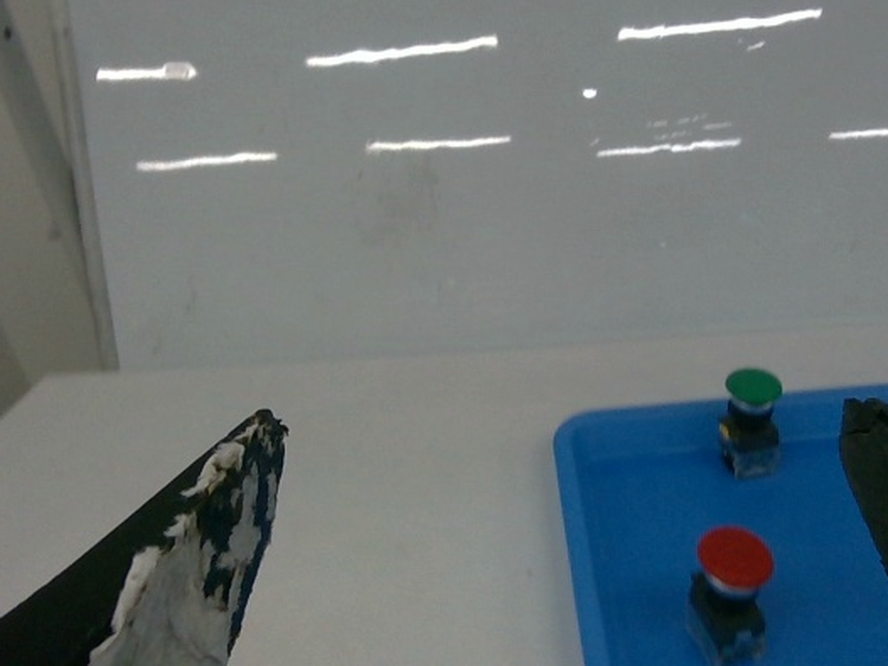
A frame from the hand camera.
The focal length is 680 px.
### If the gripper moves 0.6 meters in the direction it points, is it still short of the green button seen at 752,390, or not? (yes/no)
No.

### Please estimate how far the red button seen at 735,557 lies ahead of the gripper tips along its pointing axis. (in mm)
149 millimeters.

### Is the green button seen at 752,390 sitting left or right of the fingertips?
Right.

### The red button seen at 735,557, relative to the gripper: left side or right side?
Right.

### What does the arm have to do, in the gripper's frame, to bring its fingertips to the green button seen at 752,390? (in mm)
Right: 162 millimeters, down: 232 millimeters, forward: 284 millimeters.

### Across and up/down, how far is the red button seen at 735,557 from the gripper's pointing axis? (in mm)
Right: 110 millimeters, down: 229 millimeters.

